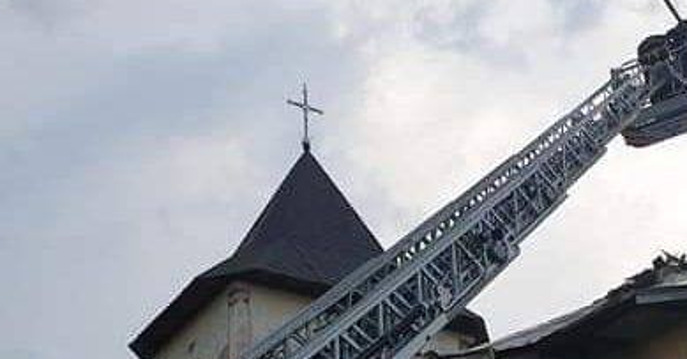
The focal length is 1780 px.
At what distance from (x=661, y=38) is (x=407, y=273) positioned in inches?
341

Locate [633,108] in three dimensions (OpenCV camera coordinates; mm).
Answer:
(3738, -911, 22987)

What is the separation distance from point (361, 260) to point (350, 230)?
1.15 meters

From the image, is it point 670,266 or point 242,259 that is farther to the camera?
point 242,259

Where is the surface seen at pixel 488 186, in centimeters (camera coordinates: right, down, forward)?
(153, 7, 1878)

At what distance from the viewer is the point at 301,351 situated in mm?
14638

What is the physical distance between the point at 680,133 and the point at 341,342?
10.2 metres

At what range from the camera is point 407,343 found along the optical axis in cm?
1590

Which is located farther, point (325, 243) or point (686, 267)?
point (325, 243)

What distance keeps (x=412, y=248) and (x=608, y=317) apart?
2.05 meters

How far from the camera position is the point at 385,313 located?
630 inches

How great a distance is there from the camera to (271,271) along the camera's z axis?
98.2 feet

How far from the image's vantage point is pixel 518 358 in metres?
18.1

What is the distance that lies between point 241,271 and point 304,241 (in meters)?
2.18

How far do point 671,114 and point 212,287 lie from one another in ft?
32.1

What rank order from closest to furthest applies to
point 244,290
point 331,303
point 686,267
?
point 331,303
point 686,267
point 244,290

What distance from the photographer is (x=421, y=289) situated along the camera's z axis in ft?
54.4

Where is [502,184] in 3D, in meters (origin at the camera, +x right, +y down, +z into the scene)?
(1.69, 0.06, 18.92)

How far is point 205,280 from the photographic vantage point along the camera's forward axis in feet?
99.8

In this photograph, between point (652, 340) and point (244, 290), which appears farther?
point (244, 290)

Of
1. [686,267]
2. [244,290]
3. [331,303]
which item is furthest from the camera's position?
[244,290]

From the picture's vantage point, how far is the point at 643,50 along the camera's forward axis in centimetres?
2387

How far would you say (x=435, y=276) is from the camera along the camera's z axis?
16960 millimetres
